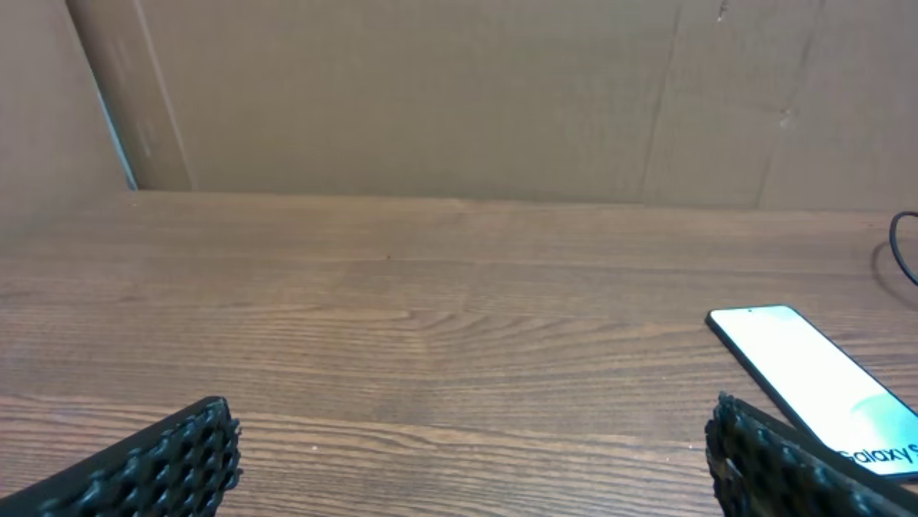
Moving forward 10 cm along where it's aimed, does the hand stay short of the phone? Yes or no? yes
In order to align with the phone, should the arm translate left or right? right
